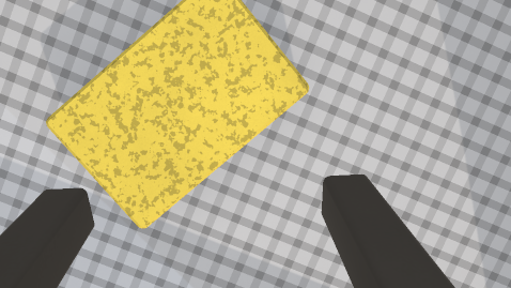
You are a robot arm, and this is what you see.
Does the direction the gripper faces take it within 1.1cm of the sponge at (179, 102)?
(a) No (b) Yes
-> (a)
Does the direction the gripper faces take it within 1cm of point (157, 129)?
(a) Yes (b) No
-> (b)
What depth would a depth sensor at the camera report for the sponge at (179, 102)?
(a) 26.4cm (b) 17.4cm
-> (b)
